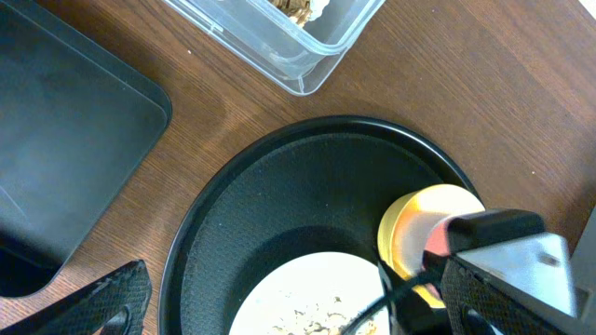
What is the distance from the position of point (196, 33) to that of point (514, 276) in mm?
307

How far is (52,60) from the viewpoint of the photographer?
10.03 inches

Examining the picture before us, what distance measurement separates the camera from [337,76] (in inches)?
12.86

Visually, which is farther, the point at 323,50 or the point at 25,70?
the point at 25,70

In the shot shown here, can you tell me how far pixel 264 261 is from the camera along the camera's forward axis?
0.972 ft

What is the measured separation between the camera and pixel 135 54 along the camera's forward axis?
274 mm

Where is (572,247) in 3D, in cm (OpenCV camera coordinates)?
(37.3, 10.9, 40.8)

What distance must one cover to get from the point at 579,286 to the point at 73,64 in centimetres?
61.3

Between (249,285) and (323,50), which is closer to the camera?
(323,50)

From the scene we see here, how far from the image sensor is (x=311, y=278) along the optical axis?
30.1cm

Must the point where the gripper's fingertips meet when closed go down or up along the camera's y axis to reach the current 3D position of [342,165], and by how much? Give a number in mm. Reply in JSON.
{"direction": "up", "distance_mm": 37}

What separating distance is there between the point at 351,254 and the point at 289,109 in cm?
16.5

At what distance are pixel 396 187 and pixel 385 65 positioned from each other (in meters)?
0.139

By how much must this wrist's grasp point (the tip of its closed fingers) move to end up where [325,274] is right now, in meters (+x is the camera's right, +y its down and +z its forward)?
(0.028, 0.073, 0.209)

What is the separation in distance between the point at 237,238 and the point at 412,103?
0.246m

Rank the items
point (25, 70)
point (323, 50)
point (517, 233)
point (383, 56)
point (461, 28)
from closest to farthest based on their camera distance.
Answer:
point (517, 233) → point (323, 50) → point (25, 70) → point (383, 56) → point (461, 28)

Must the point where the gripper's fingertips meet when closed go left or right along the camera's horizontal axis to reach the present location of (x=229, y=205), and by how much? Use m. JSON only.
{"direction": "left", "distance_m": 0.065}

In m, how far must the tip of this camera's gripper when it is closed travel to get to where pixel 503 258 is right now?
0.107

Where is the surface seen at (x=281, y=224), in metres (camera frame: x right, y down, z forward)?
(-0.017, 0.056, 0.302)

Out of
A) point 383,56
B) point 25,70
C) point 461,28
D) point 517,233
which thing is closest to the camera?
point 517,233

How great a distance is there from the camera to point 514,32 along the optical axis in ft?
1.302

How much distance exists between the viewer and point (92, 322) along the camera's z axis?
69 millimetres

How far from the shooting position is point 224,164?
0.291m

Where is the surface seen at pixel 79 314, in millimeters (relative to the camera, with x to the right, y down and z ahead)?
(-48, 32, 66)

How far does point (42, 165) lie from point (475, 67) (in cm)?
47.2

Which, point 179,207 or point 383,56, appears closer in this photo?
point 179,207

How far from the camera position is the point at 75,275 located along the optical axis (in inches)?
10.09
